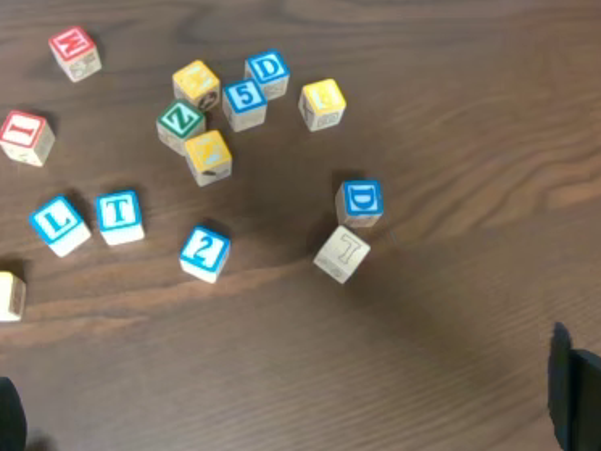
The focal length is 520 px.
- To drag the yellow-faced cube near 321,103 away from the blue-faced cube near 60,226, should I pull it rightward in the picture?
- Yes
- Counting pixel columns from the left edge, does the yellow-faced cube near 321,103 sit in a higher-numbered column than the blue-faced cube near 60,226?
- Yes
